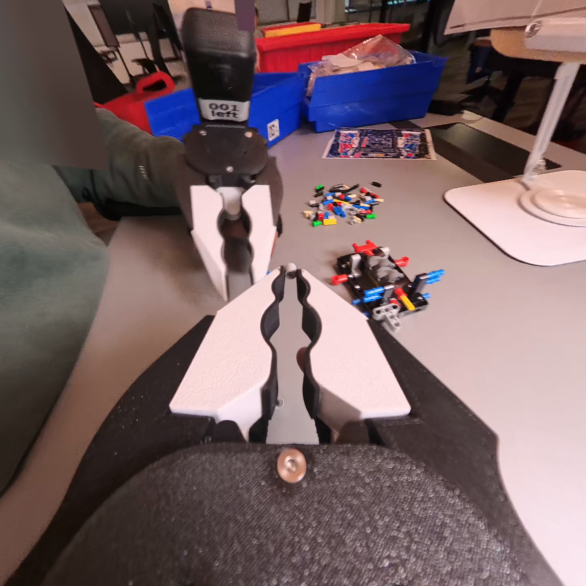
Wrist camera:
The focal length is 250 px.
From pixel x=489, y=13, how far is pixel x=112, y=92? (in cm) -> 135.3 cm
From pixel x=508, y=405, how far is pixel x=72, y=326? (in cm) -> 37.2 cm
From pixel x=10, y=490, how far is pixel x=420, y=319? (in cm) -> 32.8 cm
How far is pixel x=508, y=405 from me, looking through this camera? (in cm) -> 17.3 cm
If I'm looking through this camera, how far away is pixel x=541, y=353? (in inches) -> 7.7 in
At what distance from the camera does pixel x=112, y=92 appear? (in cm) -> 104.0 cm
